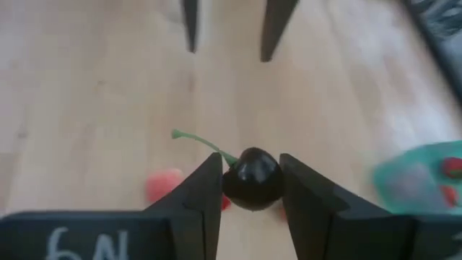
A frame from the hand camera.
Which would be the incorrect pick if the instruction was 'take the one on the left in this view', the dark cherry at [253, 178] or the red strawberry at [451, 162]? the red strawberry
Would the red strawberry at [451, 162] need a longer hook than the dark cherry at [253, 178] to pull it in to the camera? yes
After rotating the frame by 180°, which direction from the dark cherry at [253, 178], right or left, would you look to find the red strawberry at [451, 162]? left
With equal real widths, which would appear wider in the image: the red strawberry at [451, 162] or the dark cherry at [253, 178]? the dark cherry
